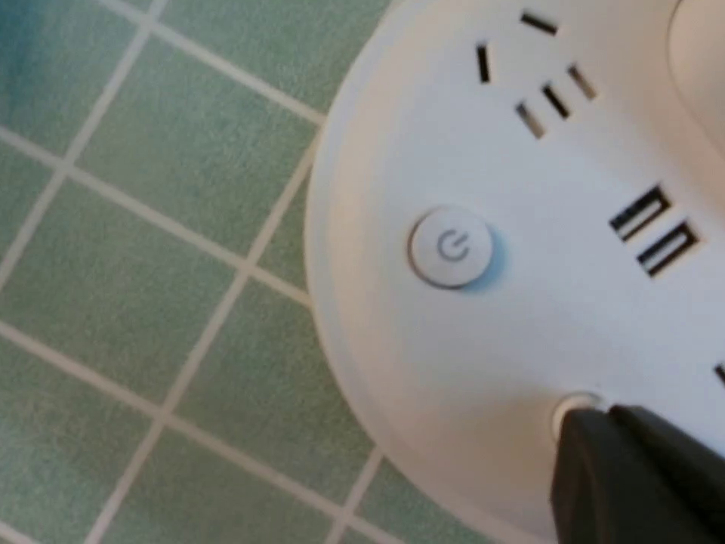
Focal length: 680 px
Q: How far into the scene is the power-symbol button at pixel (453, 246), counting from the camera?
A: About 12.0 cm.
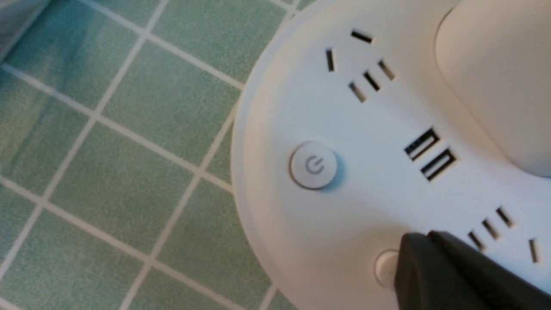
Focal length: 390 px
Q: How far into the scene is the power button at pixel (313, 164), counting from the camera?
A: About 11.9 cm.
